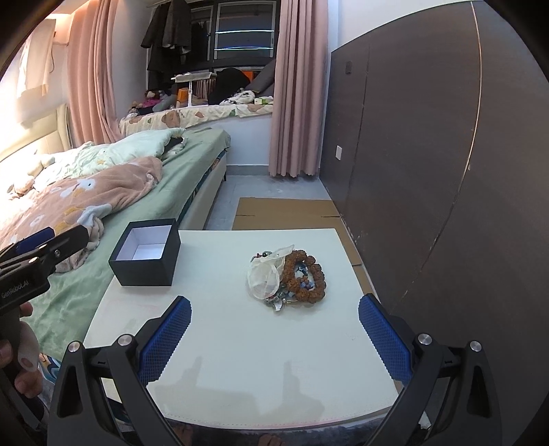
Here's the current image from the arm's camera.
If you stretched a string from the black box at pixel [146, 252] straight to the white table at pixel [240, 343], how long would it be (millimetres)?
267 millimetres
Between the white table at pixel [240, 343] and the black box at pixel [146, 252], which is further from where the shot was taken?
The black box
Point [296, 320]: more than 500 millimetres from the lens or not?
Nope
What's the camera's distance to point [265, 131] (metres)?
1.658 metres
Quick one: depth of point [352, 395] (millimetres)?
186 millimetres
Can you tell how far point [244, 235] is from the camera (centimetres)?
43.3 centimetres
